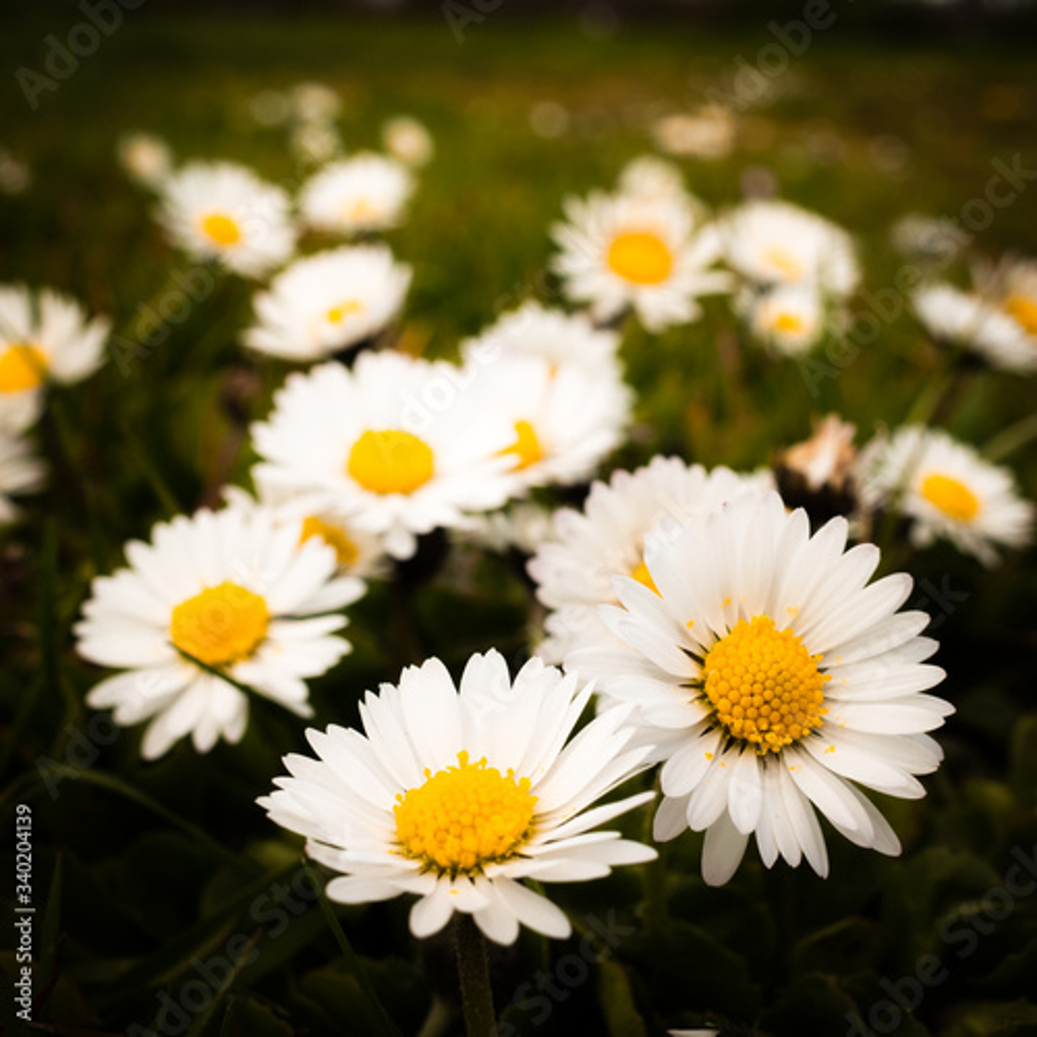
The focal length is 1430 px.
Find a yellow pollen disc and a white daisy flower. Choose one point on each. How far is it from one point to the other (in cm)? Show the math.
Yellow pollen disc: at (463, 818), depth ~ 8.2 cm
White daisy flower: at (467, 797), depth ~ 8.3 cm
Difference across the image ~ 0.1 cm
Depth difference = 8.3 - 8.2 = 0.1 cm
Distance = sqrt(difference across the image**2 + depth difference**2) = sqrt(0.1**2 + 0.1**2) = 0.1 cm
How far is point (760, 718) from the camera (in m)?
0.087
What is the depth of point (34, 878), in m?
0.106
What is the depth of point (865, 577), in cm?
8.8
